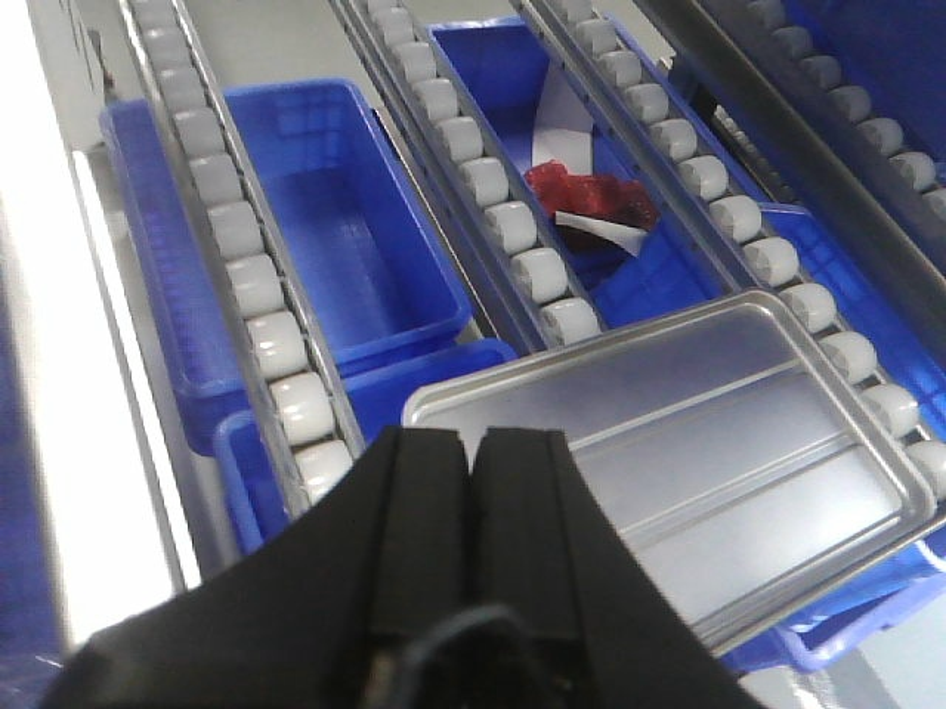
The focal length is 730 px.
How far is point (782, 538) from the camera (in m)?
0.322
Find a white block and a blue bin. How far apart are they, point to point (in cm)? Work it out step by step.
White block: pixel (300, 395), depth ~ 33.0 cm
Blue bin: pixel (379, 279), depth ~ 94.1 cm
Gap across the image ~ 9.3 cm
Depth gap = 94.1 - 33.0 = 61.1 cm
Distance = sqrt(gap across the image**2 + depth gap**2) = sqrt(9.3**2 + 61.1**2) = 61.8 cm
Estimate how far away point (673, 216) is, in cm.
47.9
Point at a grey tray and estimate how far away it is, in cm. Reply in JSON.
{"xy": [741, 468], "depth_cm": 33.2}
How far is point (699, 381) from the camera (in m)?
0.367
